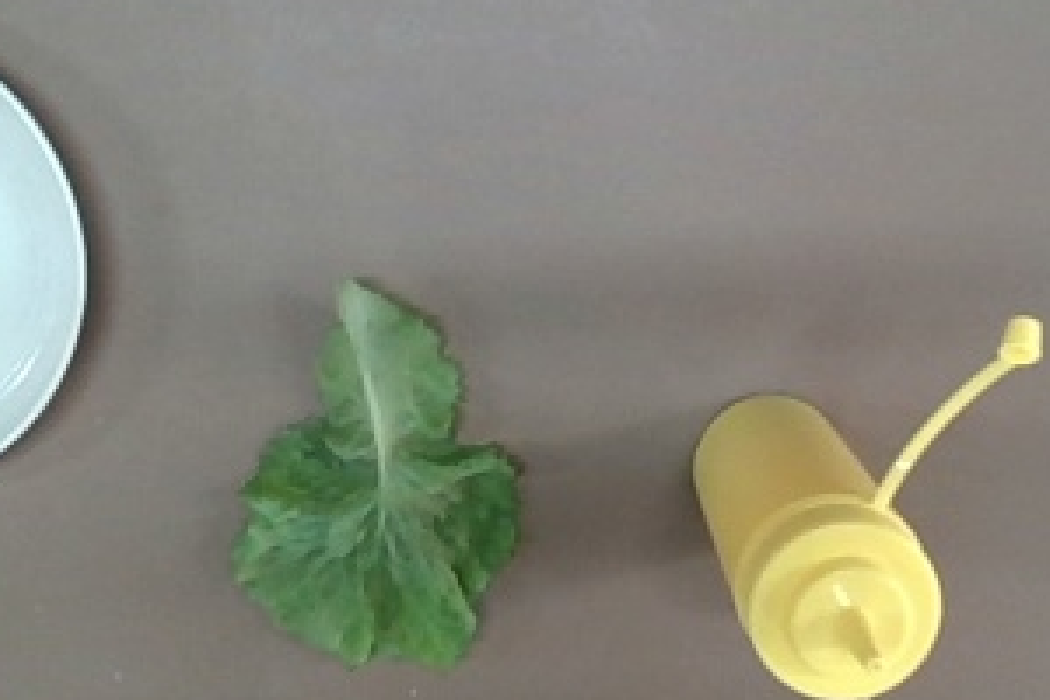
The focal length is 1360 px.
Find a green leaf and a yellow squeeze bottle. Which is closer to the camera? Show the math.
Green leaf: pixel (383, 523), depth ≈ 56.9 cm
Yellow squeeze bottle: pixel (834, 582), depth ≈ 41.8 cm
Comparison: 41.8 < 56.9
Answer: yellow squeeze bottle
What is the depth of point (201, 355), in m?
0.574
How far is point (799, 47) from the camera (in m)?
0.549
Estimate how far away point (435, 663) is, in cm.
58.4
